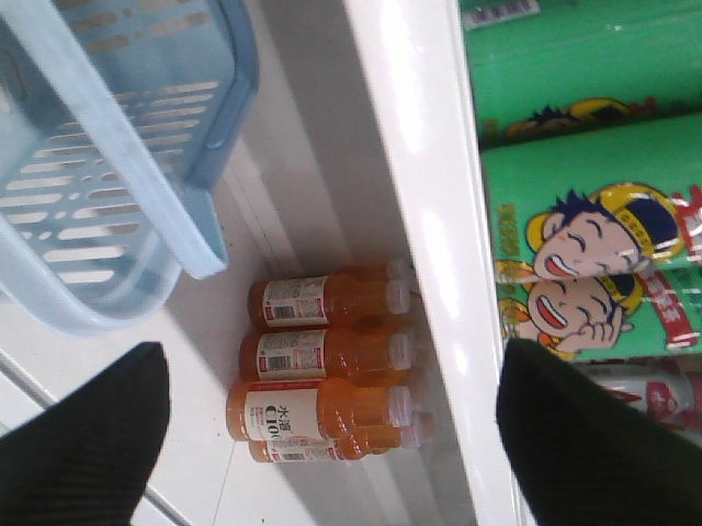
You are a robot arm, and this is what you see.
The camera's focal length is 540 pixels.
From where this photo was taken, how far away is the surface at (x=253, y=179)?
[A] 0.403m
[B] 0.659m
B
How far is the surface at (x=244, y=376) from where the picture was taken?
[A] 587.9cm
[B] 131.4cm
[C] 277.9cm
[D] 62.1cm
D
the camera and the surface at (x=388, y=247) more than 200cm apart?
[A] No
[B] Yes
A
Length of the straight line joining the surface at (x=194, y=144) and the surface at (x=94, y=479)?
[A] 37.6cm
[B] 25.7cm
B
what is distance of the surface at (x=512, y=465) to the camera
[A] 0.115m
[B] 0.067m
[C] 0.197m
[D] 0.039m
A
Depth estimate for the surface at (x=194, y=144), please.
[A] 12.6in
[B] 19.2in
A
